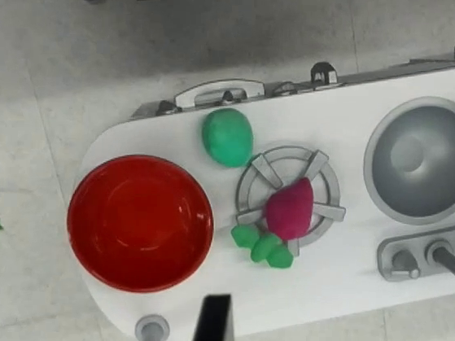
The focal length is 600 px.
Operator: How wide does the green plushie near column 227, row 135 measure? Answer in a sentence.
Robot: Side to side, the width of the green plushie near column 227, row 135 is about 0.060 metres.
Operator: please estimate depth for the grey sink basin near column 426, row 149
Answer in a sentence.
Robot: In this image, the depth of the grey sink basin near column 426, row 149 is roughly 0.798 metres.
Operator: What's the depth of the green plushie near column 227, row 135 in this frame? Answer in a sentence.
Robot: From the viewpoint of this photo, the green plushie near column 227, row 135 is 0.708 metres away.
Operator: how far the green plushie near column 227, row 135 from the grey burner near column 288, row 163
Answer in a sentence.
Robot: In the real scene, the green plushie near column 227, row 135 and the grey burner near column 288, row 163 are separated by 0.092 metres, point to point.
